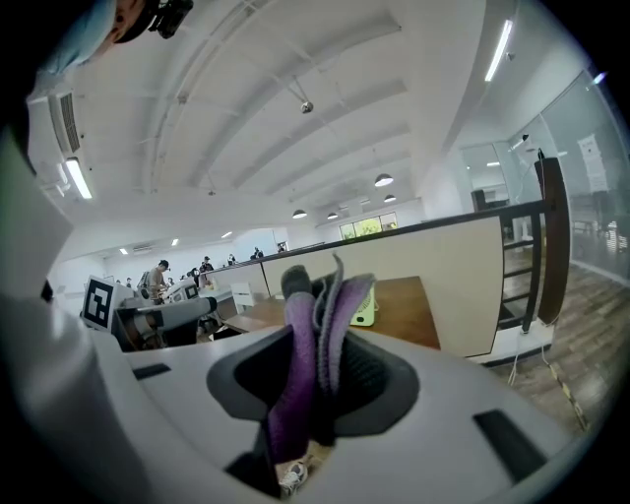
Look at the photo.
How far from the camera would you say the purple cloth @ (312, 340) is? Measure in feet. Tell me briefly.
About 0.3 ft.

What depth does the camera see the spot at pixel (307, 374) at? Measure in feet. Tell me briefly.
0.3 ft.

Distance from the purple cloth @ (312, 340) to the spot at pixel (246, 226)? Measure in feet. Tell me briefly.
About 19.3 ft apart.

What depth would a depth sensor at the camera report for the spot at pixel (295, 333)? Measure in feet. Tell me briefly.
Maybe 0.3 ft.

Which is further into the scene, the spot at pixel (246, 226) or the spot at pixel (318, 214)? Tell me briefly.
I'd go with the spot at pixel (318, 214).

